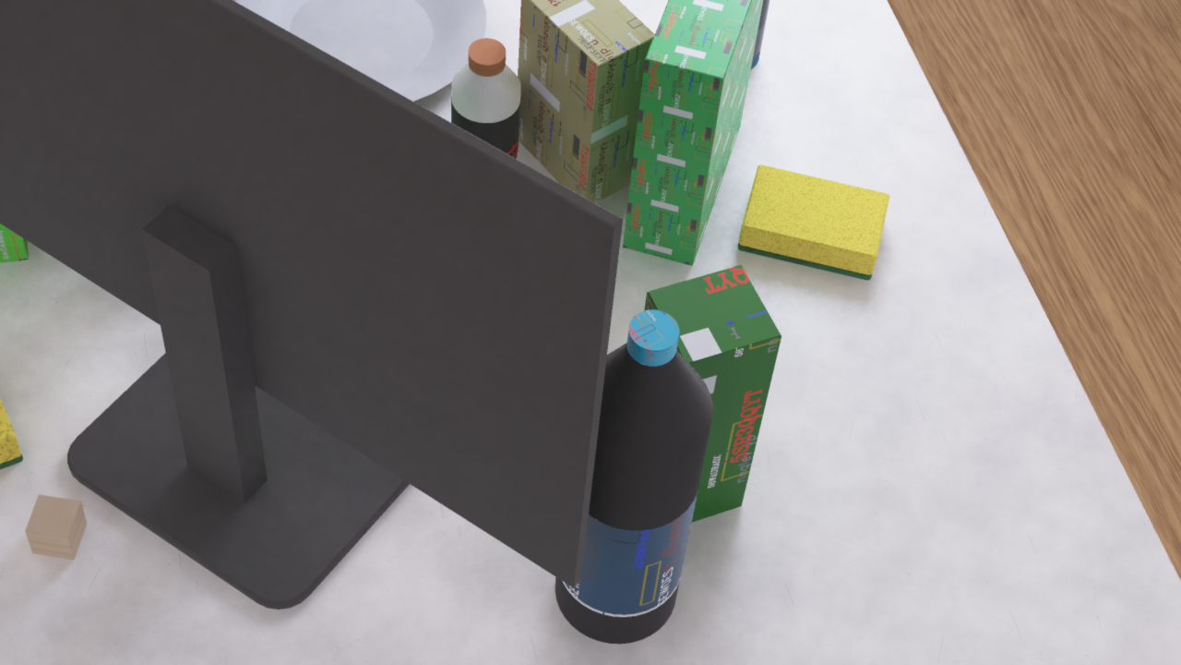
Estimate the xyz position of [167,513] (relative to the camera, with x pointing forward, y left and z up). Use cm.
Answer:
(138.6, 30.6, -13.0)

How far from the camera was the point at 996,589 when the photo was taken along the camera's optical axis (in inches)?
55.21

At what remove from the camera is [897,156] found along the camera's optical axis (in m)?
1.654

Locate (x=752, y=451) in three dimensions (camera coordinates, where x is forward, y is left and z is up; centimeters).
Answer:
(137.0, -11.6, -8.5)

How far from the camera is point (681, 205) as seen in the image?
1513 mm

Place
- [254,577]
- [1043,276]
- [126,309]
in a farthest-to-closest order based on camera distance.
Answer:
[1043,276] → [126,309] → [254,577]

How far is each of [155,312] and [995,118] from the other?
1.860 metres

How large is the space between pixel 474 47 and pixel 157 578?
1.577 ft

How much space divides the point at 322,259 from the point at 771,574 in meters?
0.446

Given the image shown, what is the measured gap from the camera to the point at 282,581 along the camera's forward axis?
135.8cm

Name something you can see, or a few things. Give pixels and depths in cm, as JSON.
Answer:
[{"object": "cube", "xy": [56, 526], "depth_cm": 135.0}, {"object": "monitor", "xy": [305, 290], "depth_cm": 118.1}]

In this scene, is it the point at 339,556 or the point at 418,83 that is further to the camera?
the point at 418,83

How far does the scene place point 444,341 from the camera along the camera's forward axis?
1122mm

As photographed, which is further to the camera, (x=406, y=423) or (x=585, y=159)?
(x=585, y=159)

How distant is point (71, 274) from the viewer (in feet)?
4.994

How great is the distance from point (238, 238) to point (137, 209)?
0.095m

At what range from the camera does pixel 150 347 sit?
58.45 inches

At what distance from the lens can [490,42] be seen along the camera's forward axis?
5.002 feet
